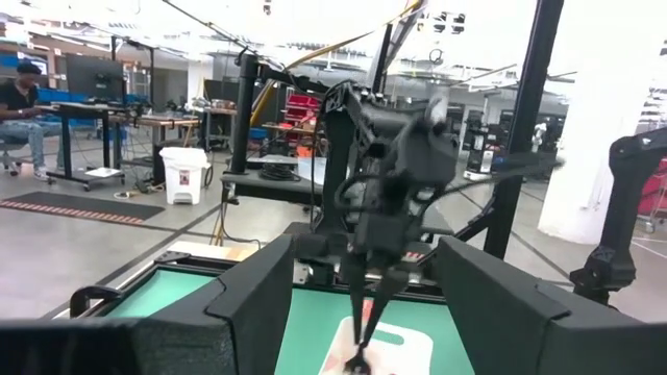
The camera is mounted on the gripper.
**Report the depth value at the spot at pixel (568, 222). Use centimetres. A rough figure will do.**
~392cm

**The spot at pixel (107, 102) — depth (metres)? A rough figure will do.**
~3.84m

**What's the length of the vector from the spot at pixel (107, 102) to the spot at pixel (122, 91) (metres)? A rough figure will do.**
~0.21m

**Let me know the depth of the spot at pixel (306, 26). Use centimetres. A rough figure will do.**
~509cm

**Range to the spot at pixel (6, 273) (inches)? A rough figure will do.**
~84in

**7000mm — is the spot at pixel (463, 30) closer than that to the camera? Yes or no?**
yes

